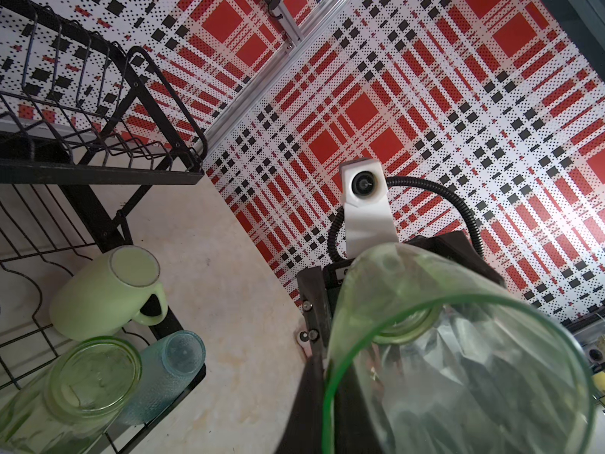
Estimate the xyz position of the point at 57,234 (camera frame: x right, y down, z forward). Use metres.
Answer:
(-0.347, 0.009, 0.405)

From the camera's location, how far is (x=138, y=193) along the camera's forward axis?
15.21 inches

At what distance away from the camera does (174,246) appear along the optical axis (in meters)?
0.57

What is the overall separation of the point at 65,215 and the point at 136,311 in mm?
196

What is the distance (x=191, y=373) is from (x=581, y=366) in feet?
1.16

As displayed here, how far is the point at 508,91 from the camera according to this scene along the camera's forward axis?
0.57m

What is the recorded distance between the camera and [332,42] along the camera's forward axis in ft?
2.29

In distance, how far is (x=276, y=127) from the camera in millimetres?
791

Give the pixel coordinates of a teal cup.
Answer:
[165,373]

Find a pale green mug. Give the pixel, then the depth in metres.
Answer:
(105,290), 0.315 metres

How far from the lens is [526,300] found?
0.63 m

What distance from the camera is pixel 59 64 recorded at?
1.602 feet

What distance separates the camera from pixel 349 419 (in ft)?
0.21

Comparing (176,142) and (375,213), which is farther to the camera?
(176,142)

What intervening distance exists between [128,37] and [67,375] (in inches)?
21.19

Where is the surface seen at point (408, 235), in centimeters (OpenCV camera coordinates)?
(30.5, 2.2, 70.2)

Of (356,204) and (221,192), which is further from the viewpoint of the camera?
(221,192)

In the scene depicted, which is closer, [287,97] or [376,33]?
[376,33]

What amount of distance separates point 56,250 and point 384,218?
443 mm
